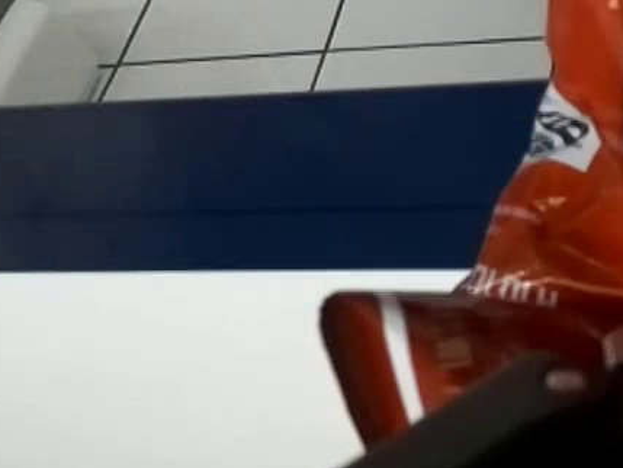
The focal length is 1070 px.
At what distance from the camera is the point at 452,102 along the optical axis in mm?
324

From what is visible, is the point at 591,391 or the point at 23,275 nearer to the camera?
the point at 591,391

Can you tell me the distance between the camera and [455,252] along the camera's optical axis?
29.4 cm

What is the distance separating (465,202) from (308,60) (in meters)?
0.617

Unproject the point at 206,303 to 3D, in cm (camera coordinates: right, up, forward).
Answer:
(-3.1, -2.1, 33.9)

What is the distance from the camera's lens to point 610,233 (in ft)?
0.502

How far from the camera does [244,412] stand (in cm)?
39.6

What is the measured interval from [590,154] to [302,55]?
0.765 m

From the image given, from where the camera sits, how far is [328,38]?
910 mm

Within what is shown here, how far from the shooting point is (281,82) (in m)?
0.896

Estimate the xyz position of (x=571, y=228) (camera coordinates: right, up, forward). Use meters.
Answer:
(0.039, 0.001, 0.158)

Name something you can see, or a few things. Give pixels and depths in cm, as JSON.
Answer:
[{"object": "bottom shelf", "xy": [21, 374], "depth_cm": 41.0}]

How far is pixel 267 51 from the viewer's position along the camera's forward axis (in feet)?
3.039

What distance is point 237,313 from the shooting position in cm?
34.0

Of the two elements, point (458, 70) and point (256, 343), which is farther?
point (458, 70)

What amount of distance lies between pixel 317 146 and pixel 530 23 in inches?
21.55

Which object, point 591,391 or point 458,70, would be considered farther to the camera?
point 458,70
